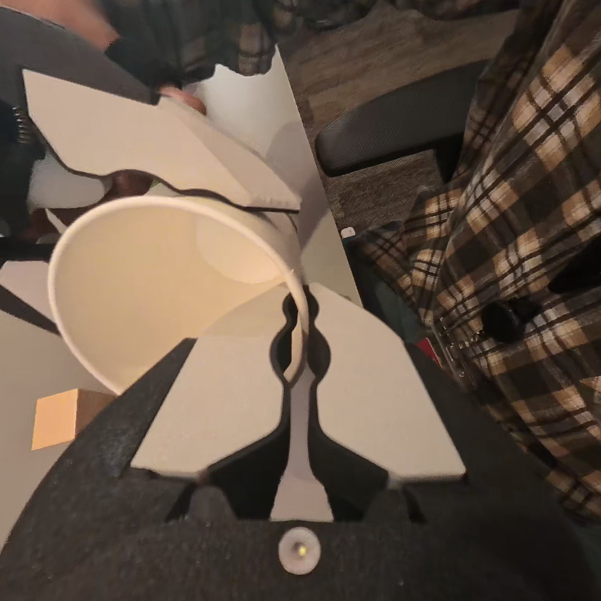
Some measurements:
Give an estimate of the distance between the surface at 579,502 and the surface at 390,214. 38.1 in
Need the closer of the surface at 575,314 and the surface at 579,502 to the camera. the surface at 575,314
Find the distance between the surface at 376,256 and the camera. 16.9 in
Estimate the distance between the camera and the surface at 467,3. 9.6 in
